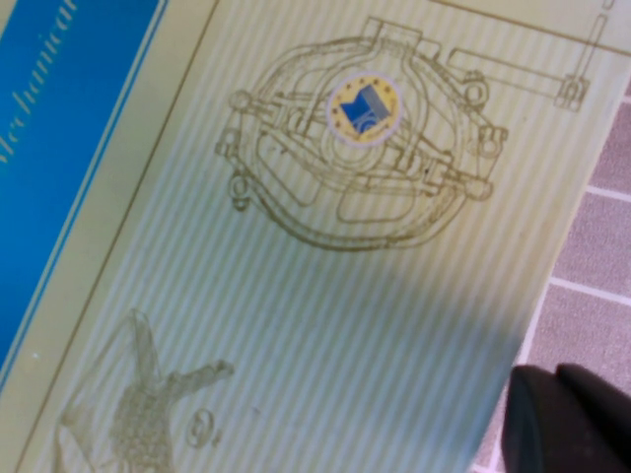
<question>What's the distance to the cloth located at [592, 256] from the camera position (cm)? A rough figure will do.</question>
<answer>24</answer>
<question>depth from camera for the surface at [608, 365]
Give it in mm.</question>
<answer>230</answer>
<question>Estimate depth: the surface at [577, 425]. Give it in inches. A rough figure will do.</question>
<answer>4</answer>
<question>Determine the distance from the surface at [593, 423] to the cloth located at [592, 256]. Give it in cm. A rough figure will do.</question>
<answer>16</answer>
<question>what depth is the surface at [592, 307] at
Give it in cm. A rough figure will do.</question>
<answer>23</answer>
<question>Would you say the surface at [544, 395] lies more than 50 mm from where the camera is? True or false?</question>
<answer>true</answer>
